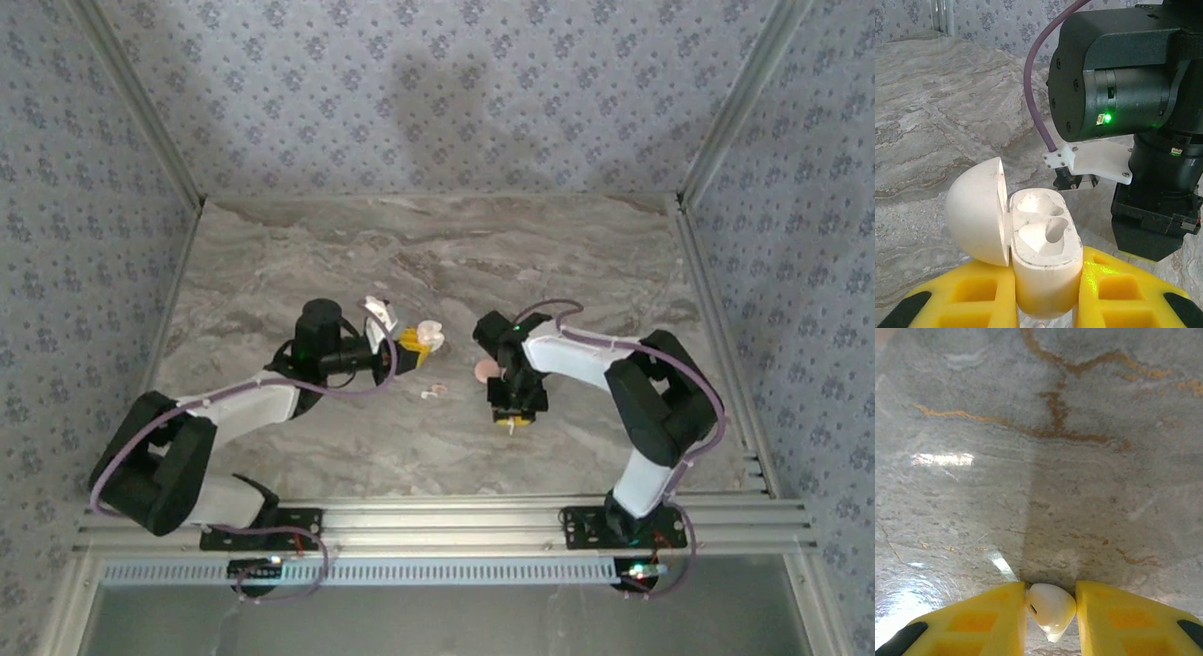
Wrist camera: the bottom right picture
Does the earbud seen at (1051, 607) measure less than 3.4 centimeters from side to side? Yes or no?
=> yes
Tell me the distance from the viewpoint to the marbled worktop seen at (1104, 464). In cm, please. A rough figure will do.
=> 6
